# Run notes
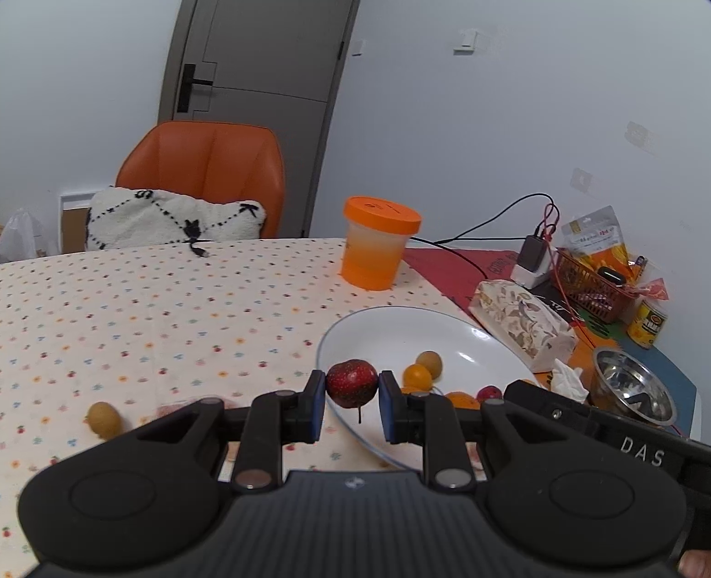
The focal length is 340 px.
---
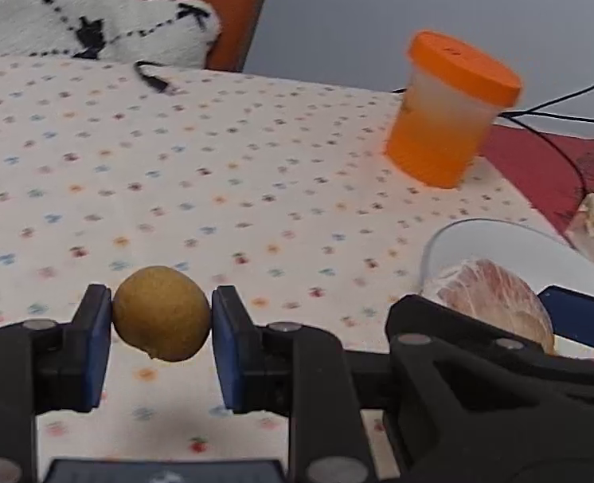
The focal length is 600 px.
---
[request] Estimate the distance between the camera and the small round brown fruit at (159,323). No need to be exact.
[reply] Looks like 14 cm.
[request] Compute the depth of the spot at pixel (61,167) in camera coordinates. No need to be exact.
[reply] Roughly 33 cm.
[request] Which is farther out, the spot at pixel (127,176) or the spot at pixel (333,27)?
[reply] The farther one is the spot at pixel (333,27).
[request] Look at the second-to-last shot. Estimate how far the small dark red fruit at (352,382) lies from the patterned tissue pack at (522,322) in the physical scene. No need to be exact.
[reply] 30 cm or so.
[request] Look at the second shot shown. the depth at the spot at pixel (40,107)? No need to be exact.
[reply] Close to 37 cm.
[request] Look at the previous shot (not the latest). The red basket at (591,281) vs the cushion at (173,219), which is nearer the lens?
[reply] The red basket is closest.
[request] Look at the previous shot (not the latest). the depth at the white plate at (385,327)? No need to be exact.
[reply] 33 cm.
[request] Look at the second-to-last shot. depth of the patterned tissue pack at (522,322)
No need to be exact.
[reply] About 36 cm.
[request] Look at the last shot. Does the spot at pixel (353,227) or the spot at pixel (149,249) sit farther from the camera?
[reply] The spot at pixel (353,227) lies farther out.
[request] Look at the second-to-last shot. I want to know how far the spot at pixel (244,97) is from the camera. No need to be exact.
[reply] It's 135 cm away.
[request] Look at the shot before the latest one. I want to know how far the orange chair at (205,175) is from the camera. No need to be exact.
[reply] 82 cm or so.
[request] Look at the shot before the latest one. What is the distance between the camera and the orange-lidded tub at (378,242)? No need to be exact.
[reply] I'd estimate 42 cm.
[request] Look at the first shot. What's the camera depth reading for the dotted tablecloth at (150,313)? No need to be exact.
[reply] 30 cm.
